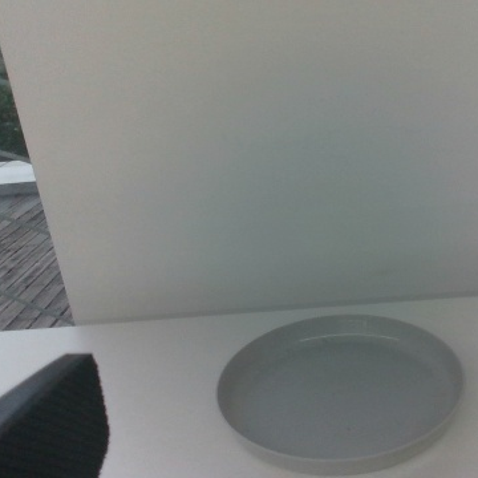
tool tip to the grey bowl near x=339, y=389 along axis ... 29.0 centimetres
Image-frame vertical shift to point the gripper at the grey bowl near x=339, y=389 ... down
